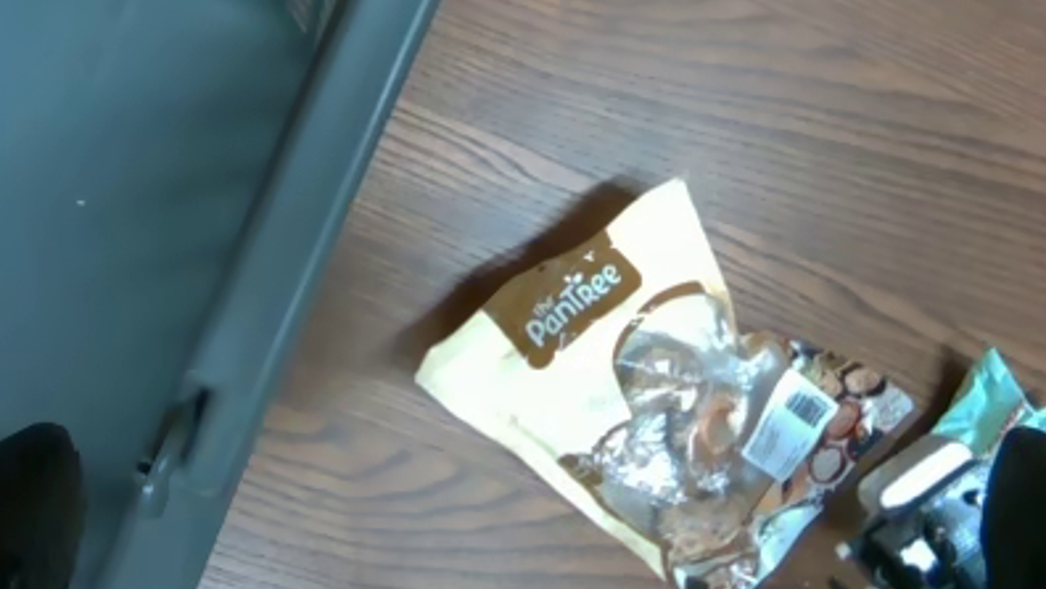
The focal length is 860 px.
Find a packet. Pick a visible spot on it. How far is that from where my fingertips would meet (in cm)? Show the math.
Where the fingertips would meet: pixel (514, 475), depth ≈ 9.5 cm
Packet: pixel (690, 423), depth ≈ 42.0 cm
Forward = object depth - fingertip depth = 42.0 - 9.5 = 32.5 cm
Right of the fingertips ≈ 8.3 cm
Down from the fingertips ≈ 9.0 cm
Distance = sqrt(forward^2 + right^2 + down^2) = sqrt(32.5^2 + 8.3^2 + 9.0^2) = 34.7 cm
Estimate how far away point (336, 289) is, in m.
0.422
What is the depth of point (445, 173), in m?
0.435
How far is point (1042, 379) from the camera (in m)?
0.483
